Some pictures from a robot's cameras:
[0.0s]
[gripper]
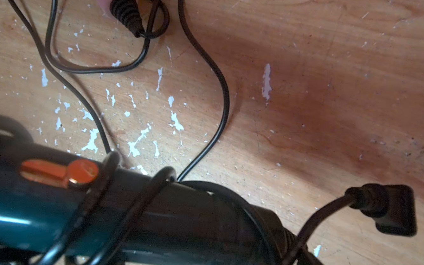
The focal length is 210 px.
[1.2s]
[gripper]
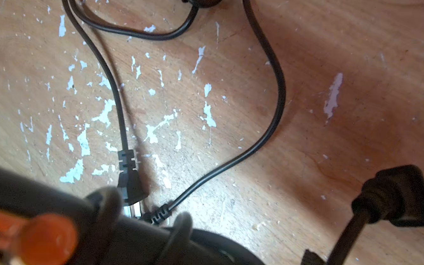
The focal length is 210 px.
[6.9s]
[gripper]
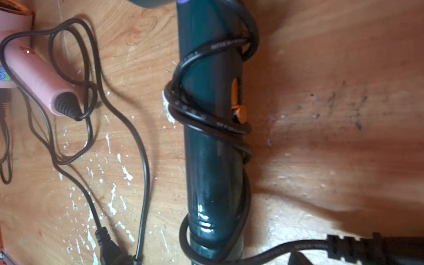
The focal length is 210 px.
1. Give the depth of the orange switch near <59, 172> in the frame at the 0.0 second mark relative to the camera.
6.9cm
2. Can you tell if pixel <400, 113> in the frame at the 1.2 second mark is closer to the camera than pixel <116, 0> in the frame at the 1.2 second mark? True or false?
True
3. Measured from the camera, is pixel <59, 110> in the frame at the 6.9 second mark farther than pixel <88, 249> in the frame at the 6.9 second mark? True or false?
False
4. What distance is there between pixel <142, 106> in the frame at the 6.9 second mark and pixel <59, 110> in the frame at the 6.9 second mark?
11.1cm
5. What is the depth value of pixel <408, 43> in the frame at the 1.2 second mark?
13.4cm
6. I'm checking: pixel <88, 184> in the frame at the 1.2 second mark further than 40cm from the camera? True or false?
False
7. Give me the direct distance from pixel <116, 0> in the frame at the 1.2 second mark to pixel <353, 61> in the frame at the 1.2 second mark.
20.1cm
